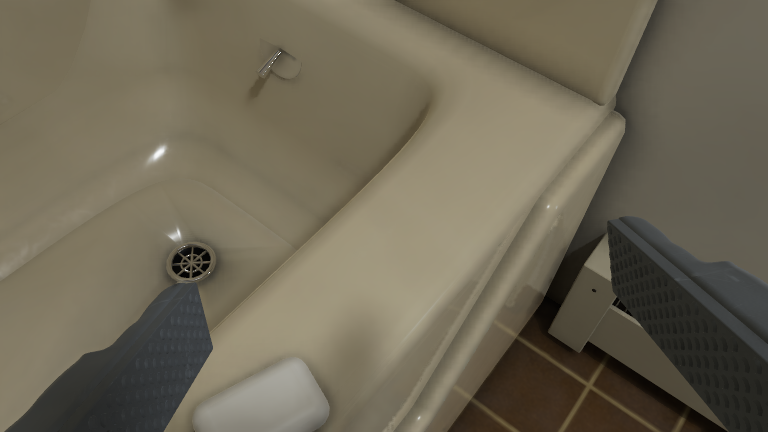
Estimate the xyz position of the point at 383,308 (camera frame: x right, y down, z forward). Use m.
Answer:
(0.000, 0.070, 0.493)

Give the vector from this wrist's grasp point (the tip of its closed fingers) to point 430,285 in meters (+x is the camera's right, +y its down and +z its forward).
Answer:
(0.030, 0.032, 0.301)

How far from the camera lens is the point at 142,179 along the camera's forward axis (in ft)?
3.209

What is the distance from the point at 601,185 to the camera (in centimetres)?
75.4

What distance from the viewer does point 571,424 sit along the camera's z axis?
84.2cm

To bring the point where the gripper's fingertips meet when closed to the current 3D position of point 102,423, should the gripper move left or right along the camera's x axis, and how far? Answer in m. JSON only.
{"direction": "left", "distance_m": 0.066}

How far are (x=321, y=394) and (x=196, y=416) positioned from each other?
0.080m

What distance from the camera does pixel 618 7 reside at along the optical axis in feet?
1.858

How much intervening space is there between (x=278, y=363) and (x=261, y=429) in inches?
1.82

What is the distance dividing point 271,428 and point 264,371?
40 millimetres

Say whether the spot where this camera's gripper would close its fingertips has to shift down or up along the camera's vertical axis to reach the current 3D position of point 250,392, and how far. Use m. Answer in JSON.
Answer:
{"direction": "down", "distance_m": 0.092}

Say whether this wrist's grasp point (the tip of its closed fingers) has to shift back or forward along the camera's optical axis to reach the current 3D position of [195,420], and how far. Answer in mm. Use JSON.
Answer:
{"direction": "forward", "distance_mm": 206}

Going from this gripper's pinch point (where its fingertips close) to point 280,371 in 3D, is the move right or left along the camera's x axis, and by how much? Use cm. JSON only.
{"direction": "left", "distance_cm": 7.4}

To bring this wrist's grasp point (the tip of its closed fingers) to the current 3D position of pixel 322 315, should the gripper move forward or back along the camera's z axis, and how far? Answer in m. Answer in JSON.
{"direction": "forward", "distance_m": 0.280}

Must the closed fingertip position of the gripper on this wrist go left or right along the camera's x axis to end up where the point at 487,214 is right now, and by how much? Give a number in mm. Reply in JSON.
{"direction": "right", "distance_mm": 81}

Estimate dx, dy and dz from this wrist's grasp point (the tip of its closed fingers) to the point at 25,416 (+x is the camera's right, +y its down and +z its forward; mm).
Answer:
(-82, 20, -69)

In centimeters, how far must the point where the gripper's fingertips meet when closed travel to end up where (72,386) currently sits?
9.8

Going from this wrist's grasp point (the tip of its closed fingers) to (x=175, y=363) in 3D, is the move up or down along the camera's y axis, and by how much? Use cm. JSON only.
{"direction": "down", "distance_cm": 1.9}

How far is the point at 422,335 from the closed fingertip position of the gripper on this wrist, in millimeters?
304

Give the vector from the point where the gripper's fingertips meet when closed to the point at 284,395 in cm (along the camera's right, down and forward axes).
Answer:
(-7.0, 9.3, 21.4)
